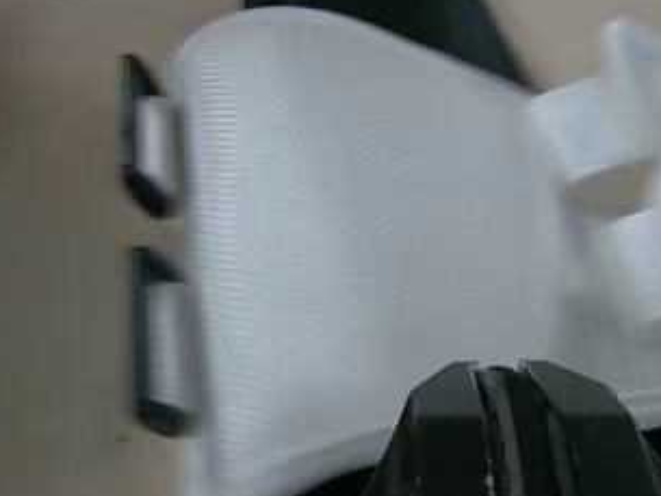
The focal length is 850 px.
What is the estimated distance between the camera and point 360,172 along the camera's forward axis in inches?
6.08

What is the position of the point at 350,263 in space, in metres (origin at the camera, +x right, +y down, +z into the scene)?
(0.004, 0.003, 0.142)

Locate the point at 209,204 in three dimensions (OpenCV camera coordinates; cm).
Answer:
(-2.2, -0.8, 15.8)

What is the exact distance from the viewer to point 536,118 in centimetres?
17.4

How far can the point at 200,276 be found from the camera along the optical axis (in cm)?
15.1

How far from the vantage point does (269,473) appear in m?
0.126

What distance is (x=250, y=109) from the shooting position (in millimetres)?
166

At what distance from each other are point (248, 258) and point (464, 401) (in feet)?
0.262

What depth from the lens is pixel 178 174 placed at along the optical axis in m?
0.165

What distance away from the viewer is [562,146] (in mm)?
168

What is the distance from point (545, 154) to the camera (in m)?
0.166

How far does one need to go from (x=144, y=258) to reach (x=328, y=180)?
0.035 metres

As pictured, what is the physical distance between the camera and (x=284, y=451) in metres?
0.127

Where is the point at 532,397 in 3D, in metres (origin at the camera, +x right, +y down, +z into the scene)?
(0.018, 0.013, 0.073)
